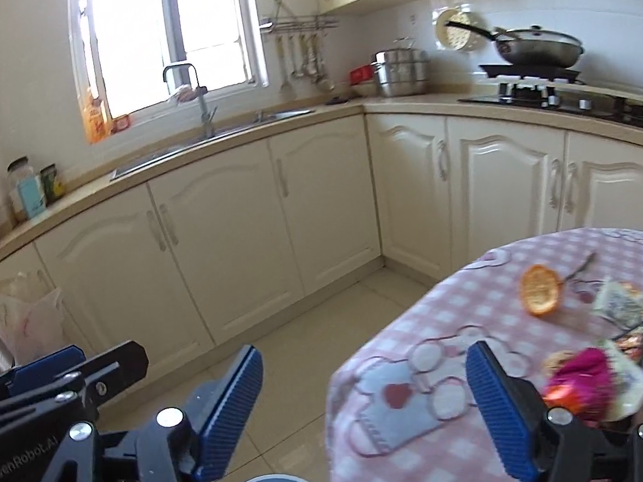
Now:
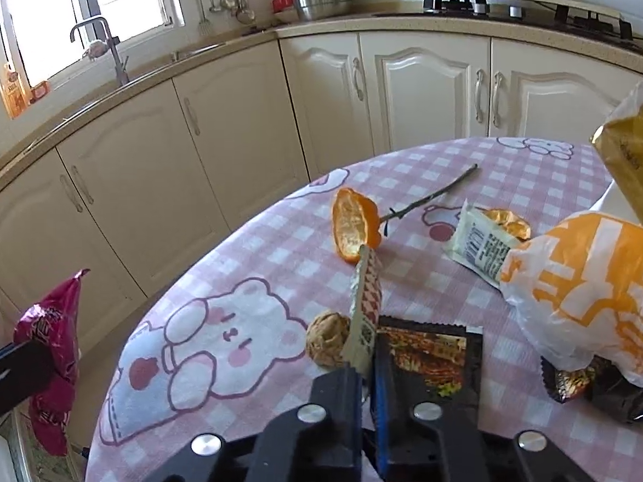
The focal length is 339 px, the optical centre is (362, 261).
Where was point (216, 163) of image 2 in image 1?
[300, 226]
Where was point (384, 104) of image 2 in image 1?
[466, 186]
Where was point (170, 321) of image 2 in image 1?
[411, 355]
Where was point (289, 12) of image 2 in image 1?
[367, 86]
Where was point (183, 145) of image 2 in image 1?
[271, 205]
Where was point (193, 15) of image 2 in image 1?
[276, 77]
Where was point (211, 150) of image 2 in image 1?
[297, 213]
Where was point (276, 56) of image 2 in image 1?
[361, 129]
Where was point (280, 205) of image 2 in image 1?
[466, 273]
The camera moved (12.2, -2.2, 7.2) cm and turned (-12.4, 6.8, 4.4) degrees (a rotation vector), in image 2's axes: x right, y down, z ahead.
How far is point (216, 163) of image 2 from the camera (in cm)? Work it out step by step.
Match in image 1: (300, 226)
Lens distortion: too large to triangulate
Depth by eye ≈ 108.4 cm
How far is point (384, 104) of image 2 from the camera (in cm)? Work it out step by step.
Match in image 1: (466, 186)
Lens distortion: too large to triangulate
Depth by eye ≈ 93.0 cm
